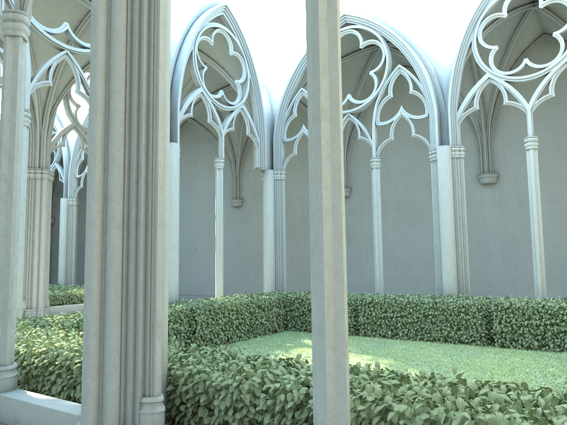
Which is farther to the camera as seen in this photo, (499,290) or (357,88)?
(357,88)

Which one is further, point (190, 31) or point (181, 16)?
point (181, 16)

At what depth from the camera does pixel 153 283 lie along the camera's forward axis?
3.40 metres

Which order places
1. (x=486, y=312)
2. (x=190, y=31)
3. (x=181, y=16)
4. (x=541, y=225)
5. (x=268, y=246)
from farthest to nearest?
(x=268, y=246), (x=181, y=16), (x=190, y=31), (x=541, y=225), (x=486, y=312)

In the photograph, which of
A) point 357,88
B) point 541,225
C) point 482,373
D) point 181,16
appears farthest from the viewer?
point 357,88

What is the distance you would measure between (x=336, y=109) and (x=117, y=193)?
165 centimetres

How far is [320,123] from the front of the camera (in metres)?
2.67

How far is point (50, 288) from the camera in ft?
55.6

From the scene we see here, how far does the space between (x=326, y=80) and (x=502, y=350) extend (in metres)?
7.64

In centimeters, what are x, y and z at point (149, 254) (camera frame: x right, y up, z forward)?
(-91, -28, 340)

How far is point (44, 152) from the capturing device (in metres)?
12.7

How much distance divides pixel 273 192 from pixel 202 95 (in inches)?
129

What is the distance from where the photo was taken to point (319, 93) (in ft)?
8.83

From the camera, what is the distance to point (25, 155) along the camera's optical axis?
25.2 ft

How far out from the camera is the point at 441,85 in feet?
36.7

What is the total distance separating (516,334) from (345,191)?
852cm

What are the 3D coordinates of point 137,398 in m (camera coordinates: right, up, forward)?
(-0.96, -1.23, 3.30)

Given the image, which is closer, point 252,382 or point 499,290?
point 252,382

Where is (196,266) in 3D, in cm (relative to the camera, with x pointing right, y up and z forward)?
(-352, -222, 2031)

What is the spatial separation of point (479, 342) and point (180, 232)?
14.4m

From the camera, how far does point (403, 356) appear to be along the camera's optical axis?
823cm

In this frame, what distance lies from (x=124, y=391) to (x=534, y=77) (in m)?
9.75

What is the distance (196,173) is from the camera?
2069cm
